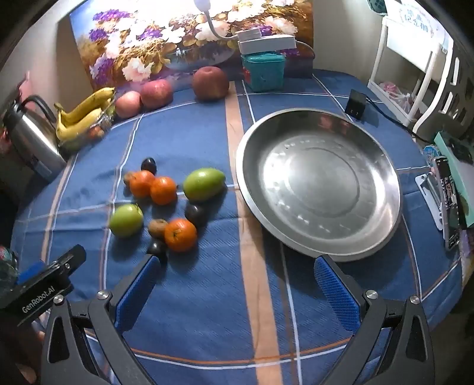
the green mango-like fruit at [203, 183], width
approximately 5.3 cm
Measure how far the orange at [180, 232] and the green mango-like fruit at [203, 183] are from each other.
approximately 6.2 cm
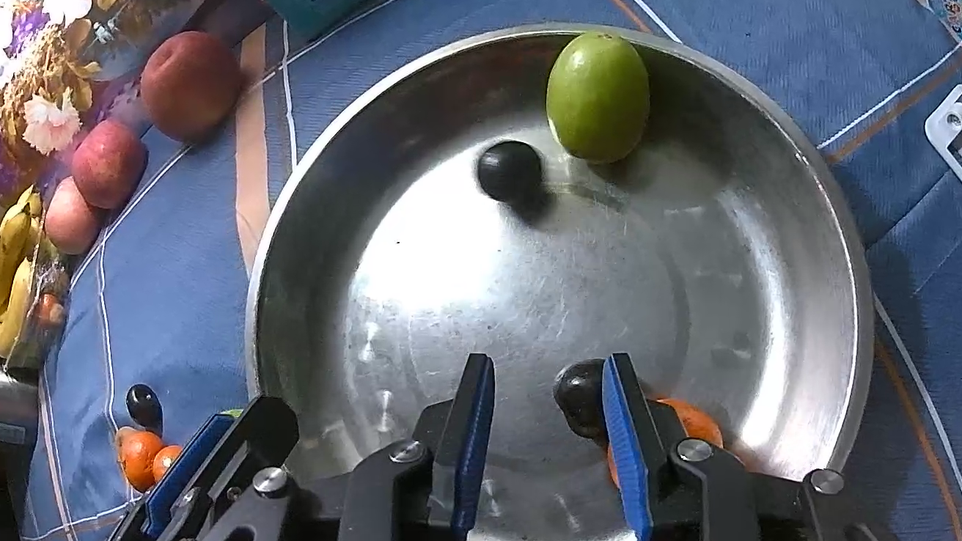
the green fruit at [597, 90], width
approximately 3.8 cm
Measure how far the green fruit at [597, 90] and the steel bowl at [711, 255] are from each other.
approximately 7.6 cm
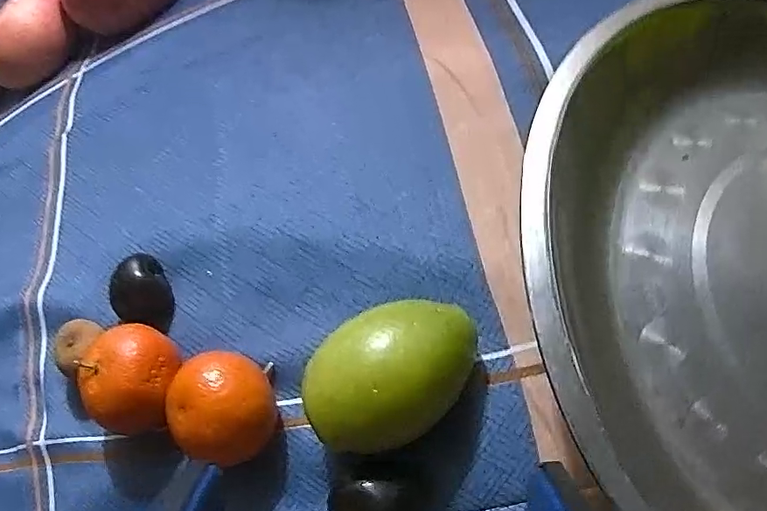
Measure how far the orange at [220, 407] and the green fruit at [395, 367] are from each other.
approximately 5.4 cm
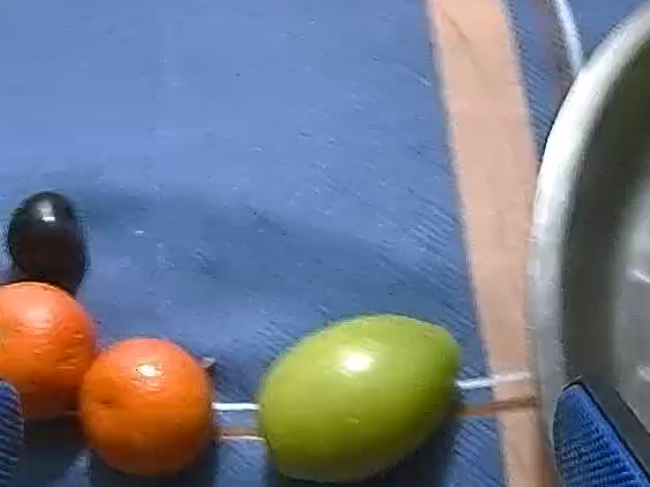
Measure how far the green fruit at [359, 392] and the orange at [148, 418] are from each other.
approximately 5.4 cm
